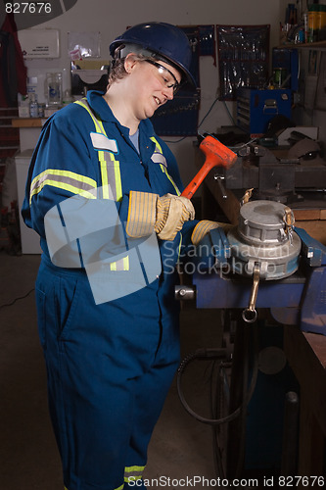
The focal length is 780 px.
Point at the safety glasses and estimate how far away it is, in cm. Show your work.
Location: (165, 75)
Opposite edges: (151, 60), (177, 90)
Size in pixels = √((177 - 151)² + (90 - 60)²) = 40 px
Real size ≈ 14.2 cm
Distance = focal length × real size / size in pixels = 780 × 14.2 / 40 = 276.9 cm
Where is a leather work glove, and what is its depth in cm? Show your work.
Location: (158, 215)
Opposite edges: (127, 218), (194, 212)
Size in pixels = √((194 - 127)² + (218 - 212)²) = 67 px
Real size ≈ 22.1 cm
Distance = focal length × real size / size in pixels = 780 × 22.1 / 67 = 257.3 cm
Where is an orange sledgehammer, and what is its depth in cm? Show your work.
Location: (210, 162)
Opposite edges: (185, 196), (222, 144)
Size in pixels = √((222 - 185)² + (196 - 144)²) = 64 px
Real size ≈ 23.6 cm
Distance = focal length × real size / size in pixels = 780 × 23.6 / 64 = 287.6 cm
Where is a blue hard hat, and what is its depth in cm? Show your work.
Location: (160, 44)
Opposite edges: (125, 31), (191, 56)
Size in pixels = √((191 - 125)² + (56 - 31)²) = 71 px
Real size ≈ 24.2 cm
Distance = focal length × real size / size in pixels = 780 × 24.2 / 71 = 265.9 cm
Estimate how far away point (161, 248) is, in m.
2.822
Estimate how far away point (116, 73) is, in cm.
279.3
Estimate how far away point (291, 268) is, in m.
2.340
